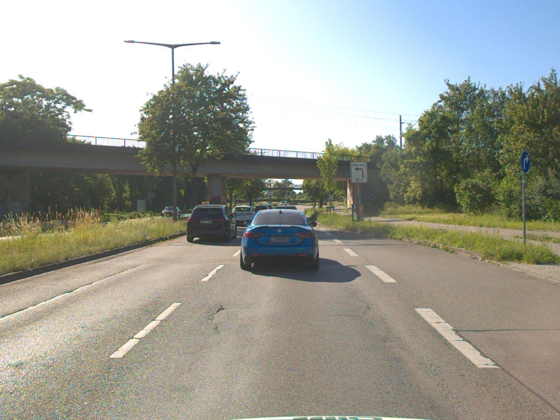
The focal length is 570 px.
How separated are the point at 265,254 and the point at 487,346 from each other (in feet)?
21.9

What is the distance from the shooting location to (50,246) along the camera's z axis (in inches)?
623

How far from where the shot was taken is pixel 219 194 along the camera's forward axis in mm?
58040

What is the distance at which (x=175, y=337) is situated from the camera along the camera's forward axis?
6.70 m

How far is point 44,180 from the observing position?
5979 cm

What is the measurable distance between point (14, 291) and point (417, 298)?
7161 mm

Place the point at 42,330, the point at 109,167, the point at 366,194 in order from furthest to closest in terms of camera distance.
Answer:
the point at 366,194, the point at 109,167, the point at 42,330

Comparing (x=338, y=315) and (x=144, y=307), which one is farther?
(x=144, y=307)

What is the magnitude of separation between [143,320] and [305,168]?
57.2 metres

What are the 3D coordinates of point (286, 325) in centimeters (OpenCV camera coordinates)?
(8, 144, 738)

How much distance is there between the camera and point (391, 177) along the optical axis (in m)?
62.6

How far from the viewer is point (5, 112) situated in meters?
58.3

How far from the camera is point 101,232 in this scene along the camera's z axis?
21.5 m

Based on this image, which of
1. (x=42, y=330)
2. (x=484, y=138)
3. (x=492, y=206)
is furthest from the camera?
(x=484, y=138)

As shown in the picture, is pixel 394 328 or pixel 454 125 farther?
pixel 454 125

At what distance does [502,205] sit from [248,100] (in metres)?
20.2

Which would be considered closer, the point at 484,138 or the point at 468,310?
the point at 468,310

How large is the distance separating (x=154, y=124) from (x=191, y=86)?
3843 mm

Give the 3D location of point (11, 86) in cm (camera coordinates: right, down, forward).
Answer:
(-3051, -1337, 6575)

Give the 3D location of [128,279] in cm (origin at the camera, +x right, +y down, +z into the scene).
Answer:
(-318, 139, 1211)

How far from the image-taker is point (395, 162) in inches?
2561

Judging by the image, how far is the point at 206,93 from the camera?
1583 inches

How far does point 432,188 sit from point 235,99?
26.4 metres
